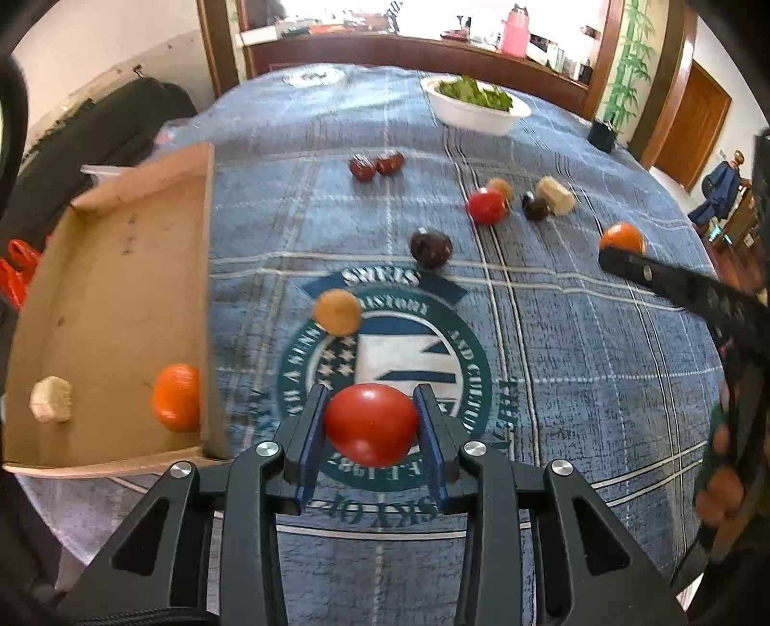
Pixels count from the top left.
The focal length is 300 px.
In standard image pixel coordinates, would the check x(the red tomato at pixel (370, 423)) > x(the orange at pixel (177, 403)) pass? Yes.
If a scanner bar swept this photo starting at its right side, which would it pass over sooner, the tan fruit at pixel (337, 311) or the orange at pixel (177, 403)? The tan fruit.
